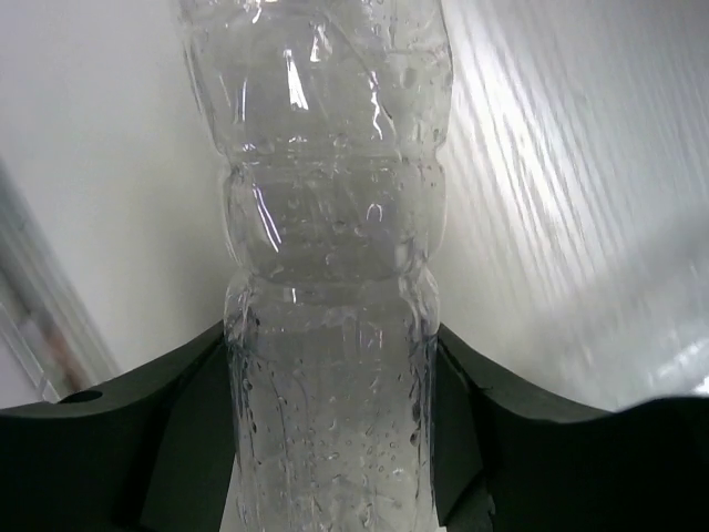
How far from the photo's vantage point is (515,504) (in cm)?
6.3

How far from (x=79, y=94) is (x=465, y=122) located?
14.7 cm

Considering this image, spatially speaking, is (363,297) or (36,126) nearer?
(363,297)

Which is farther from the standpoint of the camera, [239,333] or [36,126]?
[36,126]

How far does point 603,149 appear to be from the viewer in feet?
0.485

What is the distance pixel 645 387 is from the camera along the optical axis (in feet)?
0.548

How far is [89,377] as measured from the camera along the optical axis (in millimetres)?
201

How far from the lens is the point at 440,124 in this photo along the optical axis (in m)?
0.148

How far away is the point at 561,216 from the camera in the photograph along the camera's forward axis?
0.510 ft

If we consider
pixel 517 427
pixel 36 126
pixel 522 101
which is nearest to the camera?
pixel 517 427

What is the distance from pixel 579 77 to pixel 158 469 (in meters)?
0.163

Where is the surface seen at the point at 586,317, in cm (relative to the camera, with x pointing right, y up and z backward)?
(8.8, -1.7, -16.4)

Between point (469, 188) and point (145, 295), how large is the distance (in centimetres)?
14.0

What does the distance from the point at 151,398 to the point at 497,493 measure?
0.060 metres

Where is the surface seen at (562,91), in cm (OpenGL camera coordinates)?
(7.0, 6.1, -14.5)

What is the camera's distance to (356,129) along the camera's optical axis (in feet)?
0.403

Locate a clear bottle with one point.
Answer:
(331, 222)

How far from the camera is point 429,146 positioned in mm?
148
